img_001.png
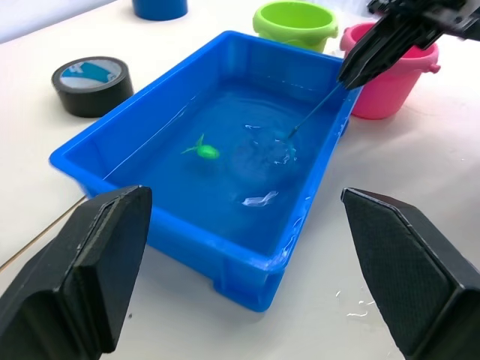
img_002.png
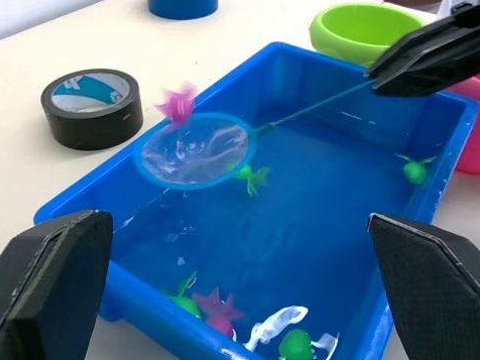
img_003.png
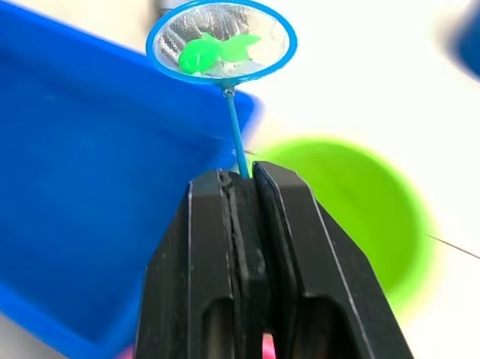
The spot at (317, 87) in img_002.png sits 37.9 cm from the camera.
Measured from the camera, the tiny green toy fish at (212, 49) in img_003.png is 18.9 cm away.
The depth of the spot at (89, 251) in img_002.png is 7.7 cm.
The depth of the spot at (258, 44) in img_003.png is 18.5 cm.
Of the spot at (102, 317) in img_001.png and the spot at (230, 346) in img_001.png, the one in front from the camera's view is the spot at (102, 317) in img_001.png.
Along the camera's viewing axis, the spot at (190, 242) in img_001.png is 17.9 cm out.
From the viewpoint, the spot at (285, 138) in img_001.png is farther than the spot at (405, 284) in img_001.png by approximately 26.7 cm.
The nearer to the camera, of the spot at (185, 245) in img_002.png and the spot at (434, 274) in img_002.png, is the spot at (434, 274) in img_002.png.
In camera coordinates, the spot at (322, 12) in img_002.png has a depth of 40.3 cm.
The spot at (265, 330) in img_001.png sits 20.8 cm from the camera.
